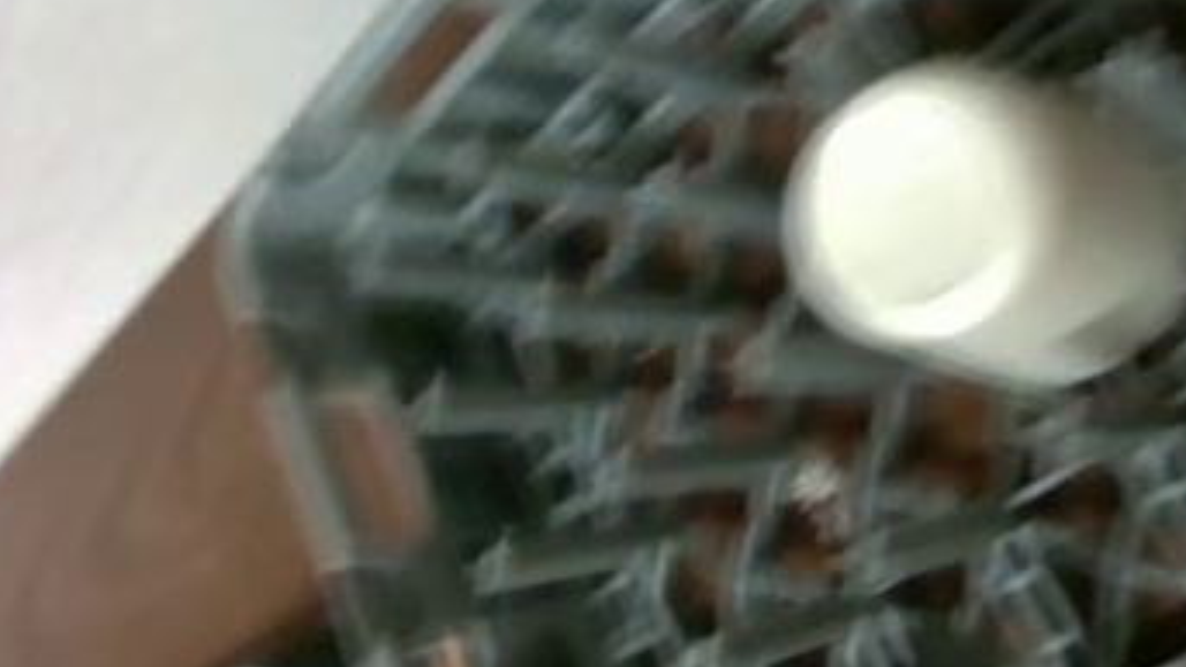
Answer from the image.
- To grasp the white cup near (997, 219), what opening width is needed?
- approximately 6.4 centimetres
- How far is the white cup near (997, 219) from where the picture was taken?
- approximately 21.7 centimetres
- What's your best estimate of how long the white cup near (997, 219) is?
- approximately 9.6 centimetres
